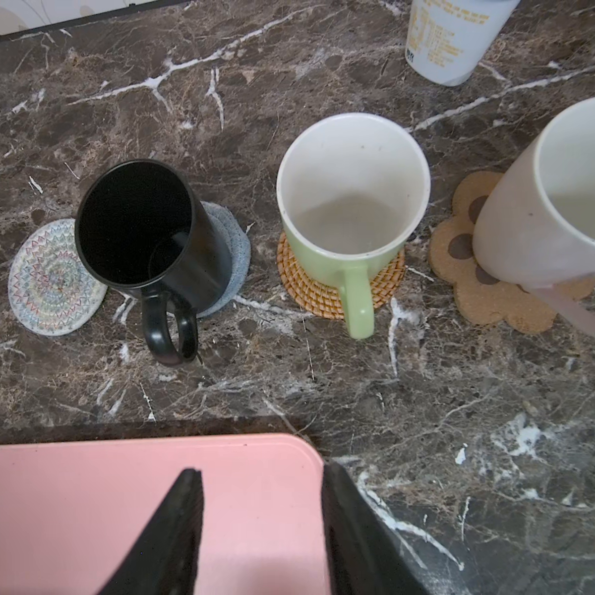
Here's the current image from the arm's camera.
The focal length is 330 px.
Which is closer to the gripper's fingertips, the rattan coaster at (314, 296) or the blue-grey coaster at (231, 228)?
The rattan coaster.
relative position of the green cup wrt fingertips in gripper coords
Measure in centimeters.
6.4 centimetres right / 4.8 centimetres up / 18.6 centimetres forward.
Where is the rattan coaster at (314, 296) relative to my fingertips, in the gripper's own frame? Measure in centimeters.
4.2 centimetres right / 3.8 centimetres down / 18.9 centimetres forward.
